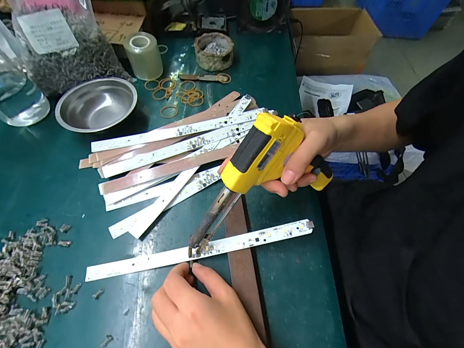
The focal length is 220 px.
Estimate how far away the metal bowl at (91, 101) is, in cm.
38.7
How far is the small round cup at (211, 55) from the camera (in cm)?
46.5
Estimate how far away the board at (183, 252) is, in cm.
27.1
